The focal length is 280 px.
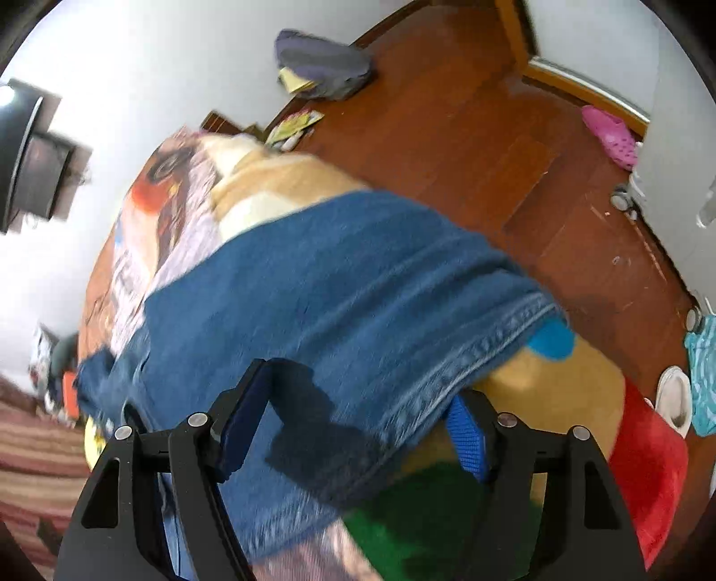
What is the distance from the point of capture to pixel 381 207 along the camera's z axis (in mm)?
147

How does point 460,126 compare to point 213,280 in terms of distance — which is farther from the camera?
point 460,126

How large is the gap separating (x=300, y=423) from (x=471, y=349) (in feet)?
0.233

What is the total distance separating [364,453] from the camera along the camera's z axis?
0.085m

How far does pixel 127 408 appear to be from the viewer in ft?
0.518

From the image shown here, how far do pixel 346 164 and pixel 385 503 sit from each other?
3.252 feet

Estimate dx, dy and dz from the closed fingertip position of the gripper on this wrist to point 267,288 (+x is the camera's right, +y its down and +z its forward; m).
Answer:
(-0.042, -0.040, 0.007)

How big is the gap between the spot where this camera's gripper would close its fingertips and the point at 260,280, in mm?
66

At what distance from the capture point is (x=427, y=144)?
0.741m

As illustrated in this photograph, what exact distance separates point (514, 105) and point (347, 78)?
2.243ft

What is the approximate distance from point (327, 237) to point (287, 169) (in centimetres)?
11.3

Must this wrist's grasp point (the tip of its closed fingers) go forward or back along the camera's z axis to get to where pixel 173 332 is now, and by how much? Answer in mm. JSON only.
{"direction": "forward", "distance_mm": 24}

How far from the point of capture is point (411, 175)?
2.463 ft

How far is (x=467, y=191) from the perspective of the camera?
64.4 centimetres

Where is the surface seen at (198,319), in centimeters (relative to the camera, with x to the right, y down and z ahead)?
(-8.9, 1.4, 14.6)

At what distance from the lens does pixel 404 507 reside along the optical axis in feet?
0.246

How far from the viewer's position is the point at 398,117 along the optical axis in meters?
0.827

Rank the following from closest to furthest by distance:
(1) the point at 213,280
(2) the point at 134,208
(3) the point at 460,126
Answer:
(1) the point at 213,280 → (2) the point at 134,208 → (3) the point at 460,126

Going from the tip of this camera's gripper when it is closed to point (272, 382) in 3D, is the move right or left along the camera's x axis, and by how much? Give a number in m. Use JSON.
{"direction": "left", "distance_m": 0.034}

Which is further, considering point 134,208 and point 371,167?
point 371,167

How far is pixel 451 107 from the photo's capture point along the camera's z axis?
0.718 m

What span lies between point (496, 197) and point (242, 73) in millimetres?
1219

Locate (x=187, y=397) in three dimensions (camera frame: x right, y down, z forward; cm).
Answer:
(-9.1, 5.7, 12.8)

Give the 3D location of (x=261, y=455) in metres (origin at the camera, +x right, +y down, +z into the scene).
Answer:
(-0.037, 0.067, 0.098)

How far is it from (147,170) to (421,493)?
0.761 metres

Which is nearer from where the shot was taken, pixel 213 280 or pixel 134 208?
pixel 213 280

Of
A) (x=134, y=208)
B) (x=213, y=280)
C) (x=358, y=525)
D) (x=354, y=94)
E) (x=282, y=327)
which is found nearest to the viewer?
(x=358, y=525)
